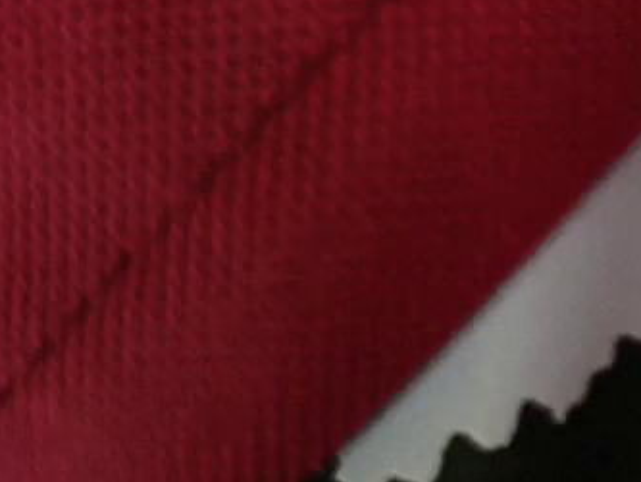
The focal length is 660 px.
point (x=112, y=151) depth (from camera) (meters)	0.070
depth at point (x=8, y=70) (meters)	0.068
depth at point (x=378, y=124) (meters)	0.071
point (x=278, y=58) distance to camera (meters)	0.069
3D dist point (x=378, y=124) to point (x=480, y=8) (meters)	0.017
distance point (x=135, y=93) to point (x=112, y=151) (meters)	0.007
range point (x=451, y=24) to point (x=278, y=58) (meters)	0.019
